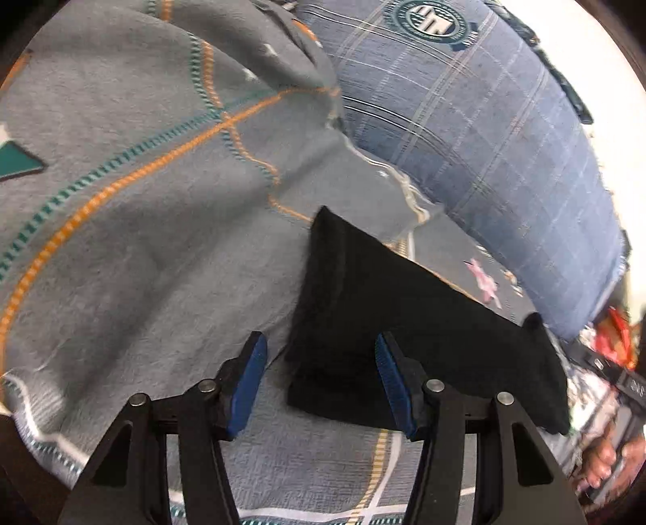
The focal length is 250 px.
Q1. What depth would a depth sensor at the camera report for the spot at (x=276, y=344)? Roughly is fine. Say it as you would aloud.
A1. Five inches.

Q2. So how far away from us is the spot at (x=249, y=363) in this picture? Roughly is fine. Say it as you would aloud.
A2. Three inches.

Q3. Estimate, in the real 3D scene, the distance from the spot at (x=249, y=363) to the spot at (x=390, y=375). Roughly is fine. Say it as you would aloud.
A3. Two inches.

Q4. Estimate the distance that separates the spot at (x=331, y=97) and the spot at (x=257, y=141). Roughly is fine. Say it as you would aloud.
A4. Eight inches.

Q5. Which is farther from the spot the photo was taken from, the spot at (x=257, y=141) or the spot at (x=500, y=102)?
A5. The spot at (x=500, y=102).

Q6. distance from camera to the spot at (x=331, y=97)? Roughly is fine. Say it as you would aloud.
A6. Eleven inches.

